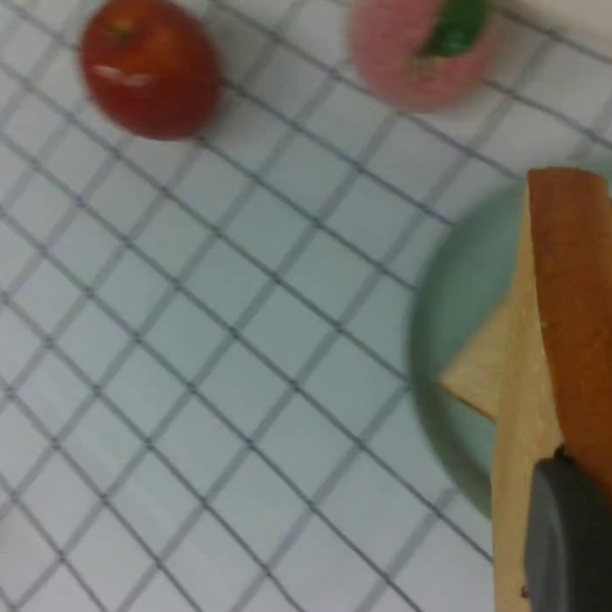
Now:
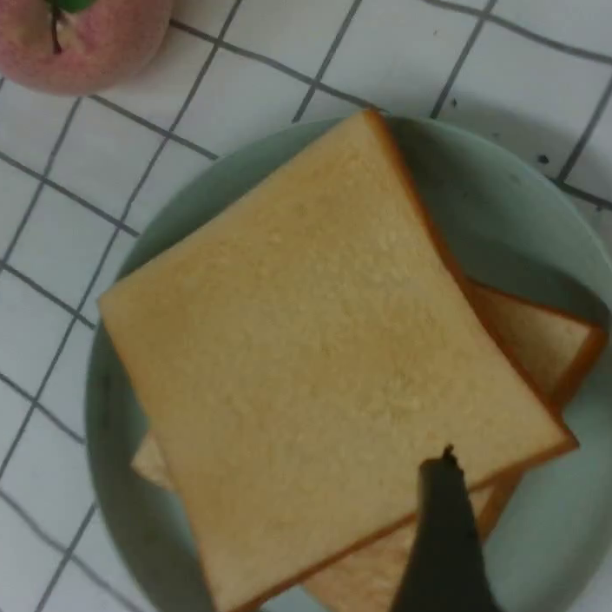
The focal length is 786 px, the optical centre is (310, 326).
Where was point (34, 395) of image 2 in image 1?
[338, 322]
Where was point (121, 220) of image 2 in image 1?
[429, 208]
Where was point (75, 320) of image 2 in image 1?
[382, 273]
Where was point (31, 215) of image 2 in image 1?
[346, 191]
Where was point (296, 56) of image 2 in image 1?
[582, 115]
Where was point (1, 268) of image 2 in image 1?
[314, 225]
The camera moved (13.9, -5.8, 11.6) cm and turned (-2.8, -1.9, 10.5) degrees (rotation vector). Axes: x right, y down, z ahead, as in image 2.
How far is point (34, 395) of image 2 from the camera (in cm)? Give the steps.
In image 1: (338, 322)
Lens distortion: small
With the camera's turn undone = (338, 322) rotated by (2.8, 1.9, -10.5) degrees = (359, 276)
Shift in x = 359 - 34 = 325 px
Pixels from centre = 359 - 310 = 49 px
Depth = (focal length × move right - pixels from centre × move ahead) / shift = (786 × 13.9 - 49 × 11.6) / 325 = (10925.4 - 568.4) / 325 = 10357 / 325 = 31.9 cm
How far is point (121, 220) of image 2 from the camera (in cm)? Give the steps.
In image 1: (429, 208)
Lens distortion: small
With the camera's turn undone = (429, 208) rotated by (2.8, 1.9, -10.5) degrees = (429, 145)
Shift in x = 429 - 121 = 308 px
Pixels from centre = 429 - 310 = 119 px
Depth = (focal length × move right - pixels from centre × move ahead) / shift = (786 × 13.9 - 119 × 11.6) / 308 = (10925.4 - 1380.4) / 308 = 9545 / 308 = 31.0 cm
